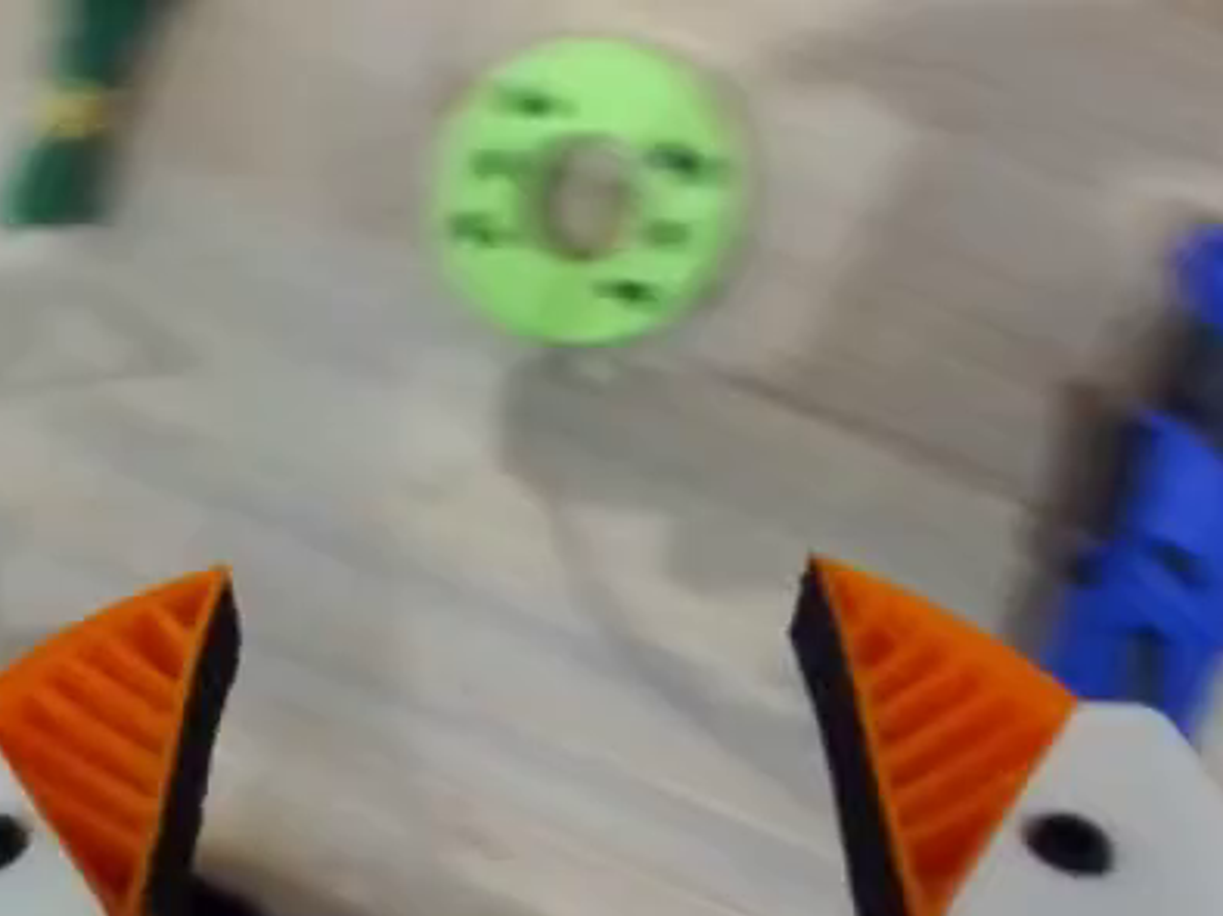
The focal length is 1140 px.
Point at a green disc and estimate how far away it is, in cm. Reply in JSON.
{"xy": [588, 91], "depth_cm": 32.6}
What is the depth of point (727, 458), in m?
0.37
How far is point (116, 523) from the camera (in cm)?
43.2
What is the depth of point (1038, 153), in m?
0.32
